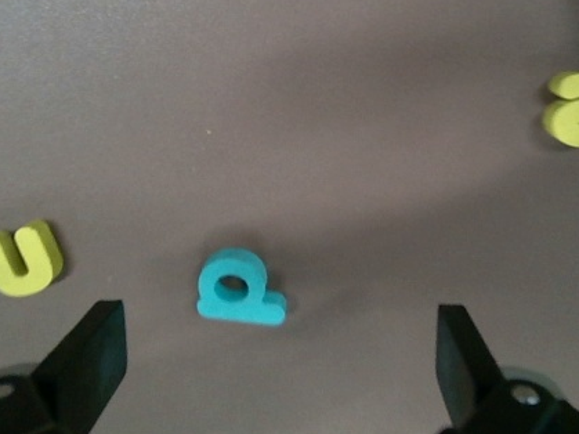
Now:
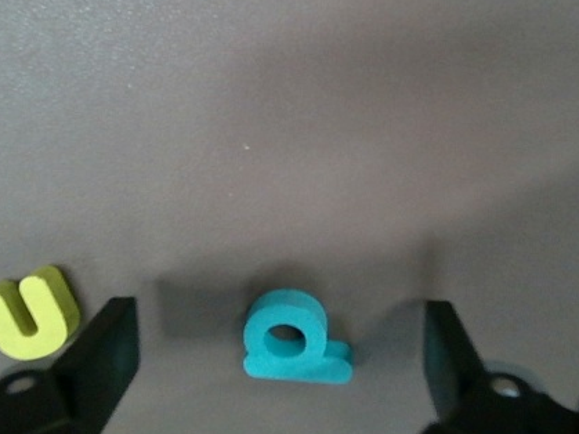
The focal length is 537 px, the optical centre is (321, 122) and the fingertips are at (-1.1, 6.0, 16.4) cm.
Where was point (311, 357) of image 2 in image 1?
[252, 302]
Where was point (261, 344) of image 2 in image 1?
[212, 291]
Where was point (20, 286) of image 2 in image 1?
[15, 235]
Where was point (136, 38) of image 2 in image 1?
[123, 37]
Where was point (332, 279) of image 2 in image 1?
[271, 241]
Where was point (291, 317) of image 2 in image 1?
[238, 270]
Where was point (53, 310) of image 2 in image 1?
[42, 256]
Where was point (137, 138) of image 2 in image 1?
[119, 119]
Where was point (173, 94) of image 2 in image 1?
[151, 85]
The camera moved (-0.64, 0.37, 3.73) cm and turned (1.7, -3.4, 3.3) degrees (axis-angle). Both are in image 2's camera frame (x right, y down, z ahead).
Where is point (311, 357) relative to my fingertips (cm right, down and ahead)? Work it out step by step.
Match in image 1: (252, 302)
Lens distortion: small
Corrected for the turn = (252, 302) rotated by (-1.7, 3.4, -3.3) degrees = (295, 322)
Disparity in y = 322 − 357 = -35 px
Pixels from centre = 322 − 122 = 200 px
Depth = (focal length × move down − pixels from centre × move ahead) / disparity = (537 × 0.37 − 200 × 3.73) / (-35) = (198.69 − 746) / (-35) = -547.31 / (-35) = 15.6 cm
Right of the camera = (x − centre x) × depth / focal length = (311 − 321) × 15.6 / 537 = -0.3 cm
Down from the camera = (y − centre y) × depth / focal length = (357 − 122) × 15.6 / 537 = 6.8 cm
From the fingertips = (right, down, depth) − fingertips = (-0.3, 6.8, 15.6) − (-1.1, 6.0, 16.4) = (0.8, 0.8, -0.8) cm
Between the fingers? yes
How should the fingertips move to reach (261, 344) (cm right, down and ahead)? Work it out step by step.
Match in image 1: (212, 291)
Lens distortion: small
Corrected for the turn = (212, 291) rotated by (-1.7, 3.4, -3.3) degrees = (254, 312)
Disparity in y = 312 − 344 = -32 px
Pixels from centre = 312 − 122 = 190 px
Depth = (focal length × move down − pixels from centre × move ahead) / disparity = (537 × 0.37 − 190 × 3.73) / (-32) = (198.69 − 708.7) / (-32) = -510.01 / (-32) = 15.9 cm
Right of the camera = (x − centre x) × depth / focal length = (261 − 321) × 15.9 / 537 = -1.8 cm
Down from the camera = (y − centre y) × depth / focal length = (344 − 122) × 15.9 / 537 = 6.6 cm
From the fingertips = (right, down, depth) − fingertips = (-1.8, 6.6, 15.9) − (-1.1, 6.0, 16.4) = (-0.7, 0.6, -0.5) cm
Between the fingers? yes
